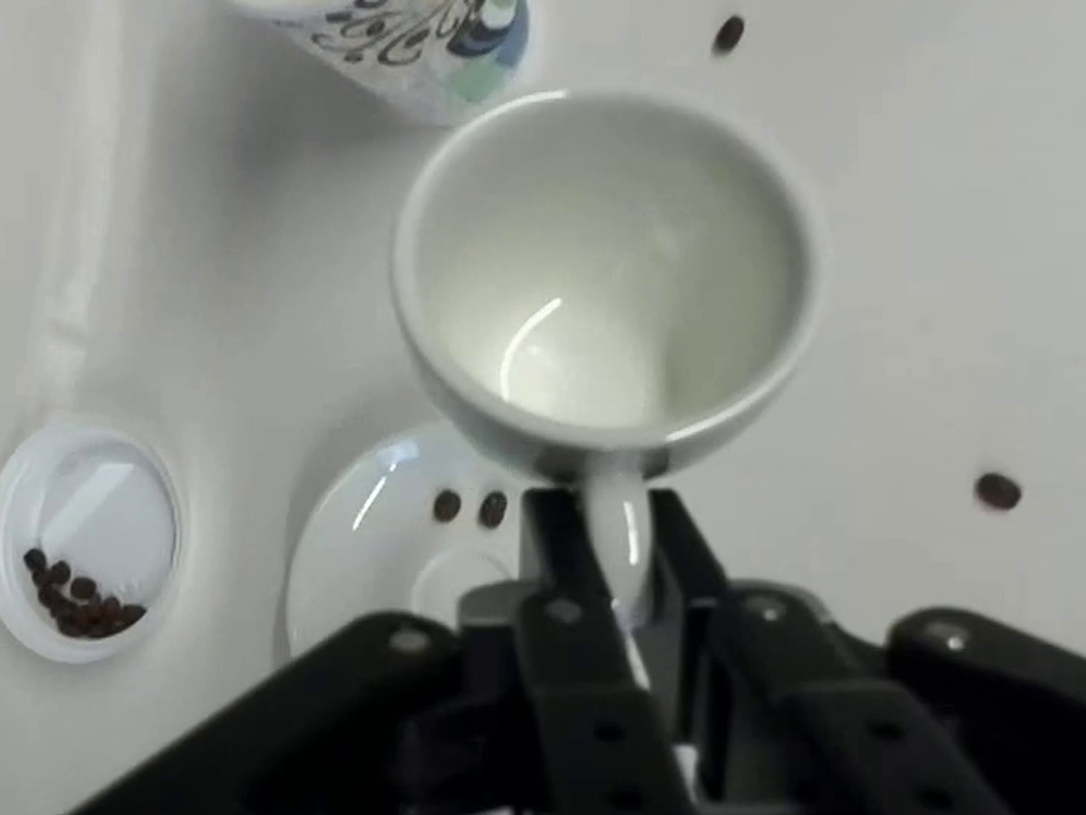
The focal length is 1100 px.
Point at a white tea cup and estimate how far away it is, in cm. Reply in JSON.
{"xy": [604, 232], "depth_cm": 18.3}
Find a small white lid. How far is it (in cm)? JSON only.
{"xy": [82, 503], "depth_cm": 43.8}
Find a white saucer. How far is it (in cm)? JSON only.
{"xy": [383, 561], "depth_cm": 38.1}
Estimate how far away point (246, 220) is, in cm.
42.7
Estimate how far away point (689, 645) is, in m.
0.138
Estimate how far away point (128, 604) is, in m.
0.422
